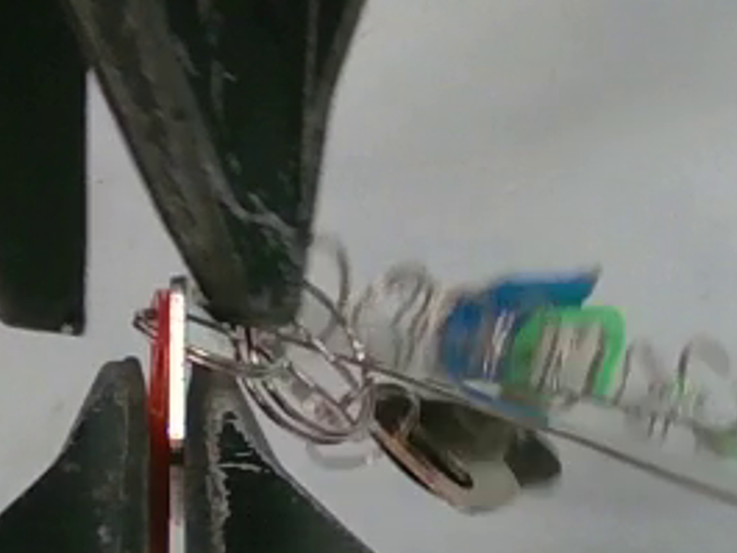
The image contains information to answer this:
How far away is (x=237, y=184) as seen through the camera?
0.432ft

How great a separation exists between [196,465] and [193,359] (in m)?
0.026

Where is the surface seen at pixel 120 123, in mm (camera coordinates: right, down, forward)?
(-27, -16, 126)

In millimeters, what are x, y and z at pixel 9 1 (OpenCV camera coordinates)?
(-47, -36, 150)

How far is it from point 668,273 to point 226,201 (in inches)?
11.23

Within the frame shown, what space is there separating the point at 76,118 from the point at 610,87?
0.280 metres

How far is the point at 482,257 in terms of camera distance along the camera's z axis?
1.428 ft

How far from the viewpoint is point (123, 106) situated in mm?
125

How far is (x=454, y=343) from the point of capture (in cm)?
43.2

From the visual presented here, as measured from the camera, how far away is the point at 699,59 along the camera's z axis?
393 millimetres

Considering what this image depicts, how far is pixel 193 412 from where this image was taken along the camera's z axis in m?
0.122

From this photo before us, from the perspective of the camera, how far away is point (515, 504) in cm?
42.0

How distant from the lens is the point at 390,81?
1.525 ft

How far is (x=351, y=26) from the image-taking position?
147mm

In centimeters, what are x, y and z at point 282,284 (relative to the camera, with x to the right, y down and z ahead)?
(-1.0, 0.1, 13.8)
